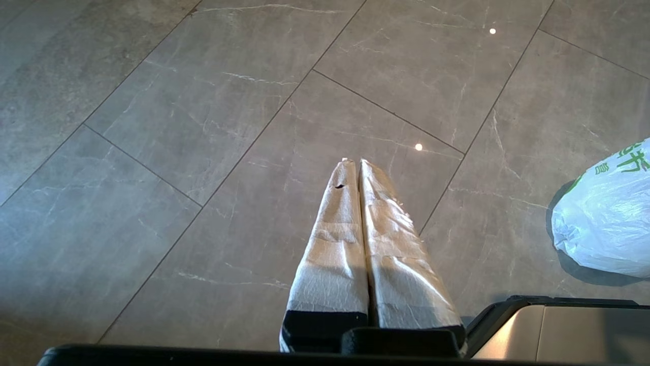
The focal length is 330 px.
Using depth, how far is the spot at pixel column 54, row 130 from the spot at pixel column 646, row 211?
Around 46.3 inches.

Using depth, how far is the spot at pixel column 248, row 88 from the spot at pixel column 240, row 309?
Around 19.9 inches.

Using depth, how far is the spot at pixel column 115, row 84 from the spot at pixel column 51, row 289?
Around 19.1 inches.

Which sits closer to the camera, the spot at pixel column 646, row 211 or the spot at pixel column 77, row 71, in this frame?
The spot at pixel column 646, row 211.

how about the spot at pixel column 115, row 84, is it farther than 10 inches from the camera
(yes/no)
Yes.

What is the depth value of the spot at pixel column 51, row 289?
Around 26.2 inches.

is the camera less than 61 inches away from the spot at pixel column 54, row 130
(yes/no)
Yes.

